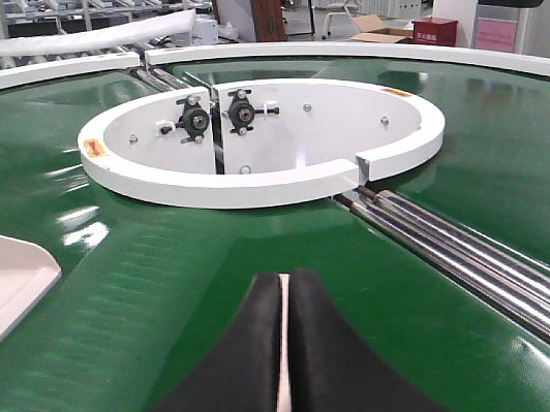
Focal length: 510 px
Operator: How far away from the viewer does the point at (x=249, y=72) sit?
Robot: 147.7 centimeters
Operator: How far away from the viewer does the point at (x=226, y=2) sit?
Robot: 223.5 centimeters
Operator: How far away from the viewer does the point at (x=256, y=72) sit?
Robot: 147.6 centimeters
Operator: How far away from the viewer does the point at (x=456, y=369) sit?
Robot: 41.9 centimeters
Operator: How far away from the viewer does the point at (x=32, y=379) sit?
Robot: 42.7 centimeters
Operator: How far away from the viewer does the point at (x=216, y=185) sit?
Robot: 66.3 centimeters
